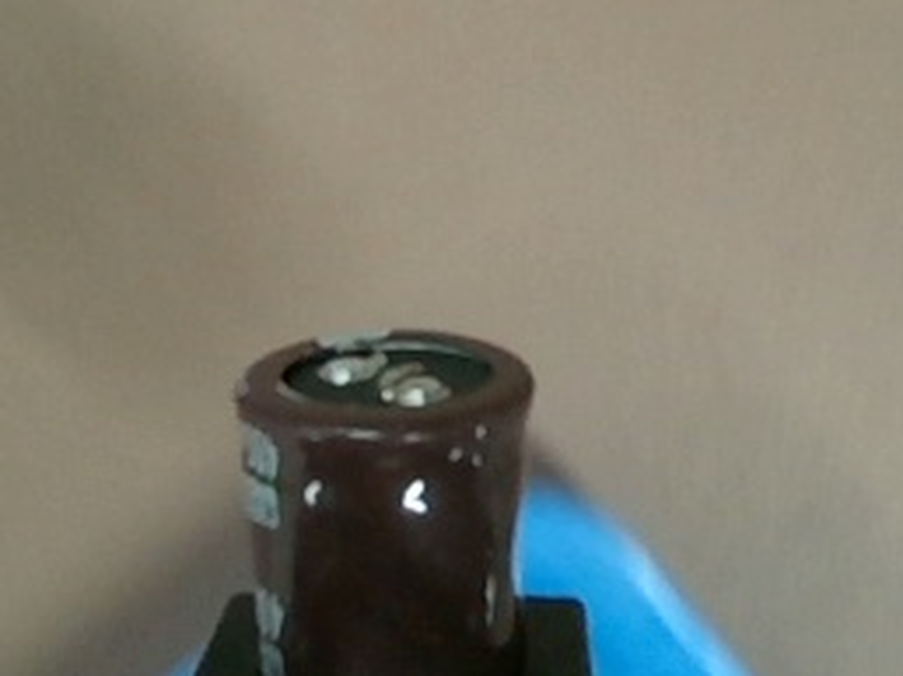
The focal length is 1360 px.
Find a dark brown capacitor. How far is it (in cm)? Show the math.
Position in the image: (386, 548)
Edge pixels: (264, 658), (519, 658)
Apparent size = 519 − 264 = 255 px
True size ≈ 2.5 cm
Depth = focal length × true size ÷ apparent size = 1360 × 2.5 ÷ 255 = 13.3 cm
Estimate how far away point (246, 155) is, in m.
0.257
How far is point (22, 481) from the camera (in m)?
0.262
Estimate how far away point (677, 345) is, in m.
0.268
